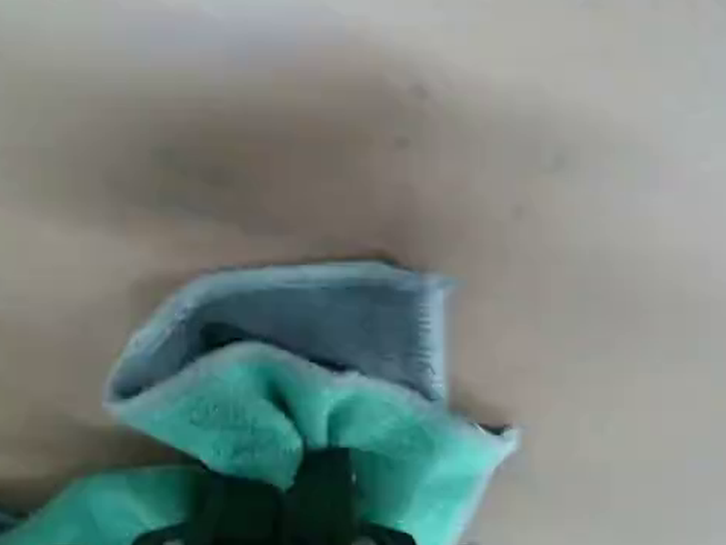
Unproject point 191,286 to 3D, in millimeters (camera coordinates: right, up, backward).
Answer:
(-42, -4, -141)

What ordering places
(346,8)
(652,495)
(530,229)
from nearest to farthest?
(346,8)
(530,229)
(652,495)

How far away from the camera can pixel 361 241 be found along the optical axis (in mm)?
145

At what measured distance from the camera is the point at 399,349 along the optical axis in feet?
0.502

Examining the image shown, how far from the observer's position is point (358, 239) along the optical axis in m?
0.144

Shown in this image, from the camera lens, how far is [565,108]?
0.137 metres

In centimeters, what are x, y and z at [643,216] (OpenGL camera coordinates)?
(6.9, 1.4, -15.0)

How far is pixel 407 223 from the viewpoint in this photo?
144 millimetres

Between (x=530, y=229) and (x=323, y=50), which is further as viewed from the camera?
(x=530, y=229)

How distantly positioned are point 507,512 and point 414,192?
112mm

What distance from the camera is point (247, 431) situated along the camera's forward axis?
129mm

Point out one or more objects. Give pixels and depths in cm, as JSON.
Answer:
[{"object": "green cloth", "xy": [337, 427], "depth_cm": 13.7}]

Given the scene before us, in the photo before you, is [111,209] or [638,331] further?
[638,331]

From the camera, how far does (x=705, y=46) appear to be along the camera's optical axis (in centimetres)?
13.5

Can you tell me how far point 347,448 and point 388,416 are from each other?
0.012 metres

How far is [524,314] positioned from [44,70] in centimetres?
12.7

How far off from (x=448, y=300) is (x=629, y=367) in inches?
2.31

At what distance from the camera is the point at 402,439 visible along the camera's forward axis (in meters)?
0.142
